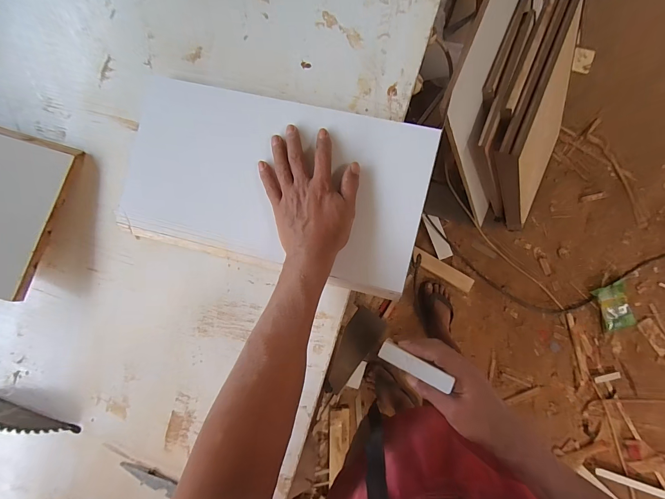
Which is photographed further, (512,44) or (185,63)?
(512,44)

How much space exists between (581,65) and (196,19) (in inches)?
49.38

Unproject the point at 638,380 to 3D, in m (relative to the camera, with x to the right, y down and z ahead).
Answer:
(1.059, 0.454, 1.077)

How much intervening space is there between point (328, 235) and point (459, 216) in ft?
3.033

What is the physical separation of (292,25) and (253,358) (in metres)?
0.411

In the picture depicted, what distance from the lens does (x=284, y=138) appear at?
375 mm

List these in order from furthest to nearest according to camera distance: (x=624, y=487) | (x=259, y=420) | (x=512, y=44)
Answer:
(x=624, y=487), (x=512, y=44), (x=259, y=420)

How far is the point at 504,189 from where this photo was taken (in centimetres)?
74.6

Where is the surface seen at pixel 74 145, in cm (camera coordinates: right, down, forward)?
(-35.3, -14.2, 42.5)

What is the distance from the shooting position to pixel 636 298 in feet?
3.541

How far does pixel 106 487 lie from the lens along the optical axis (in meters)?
0.408

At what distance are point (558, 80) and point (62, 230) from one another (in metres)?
1.164

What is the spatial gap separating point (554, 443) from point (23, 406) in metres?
1.431

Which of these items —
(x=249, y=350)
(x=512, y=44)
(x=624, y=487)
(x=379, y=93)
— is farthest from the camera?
(x=624, y=487)

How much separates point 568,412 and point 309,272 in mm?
1262

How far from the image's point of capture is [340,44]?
398 millimetres

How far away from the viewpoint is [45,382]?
16.80 inches

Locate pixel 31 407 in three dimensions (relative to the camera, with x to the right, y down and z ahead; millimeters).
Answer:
(-405, 213, 418)

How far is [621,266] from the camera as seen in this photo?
1097 millimetres

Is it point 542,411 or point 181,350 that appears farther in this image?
point 542,411

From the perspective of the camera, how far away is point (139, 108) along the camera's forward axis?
0.414 m

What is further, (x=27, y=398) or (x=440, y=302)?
(x=440, y=302)

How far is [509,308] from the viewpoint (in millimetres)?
1107
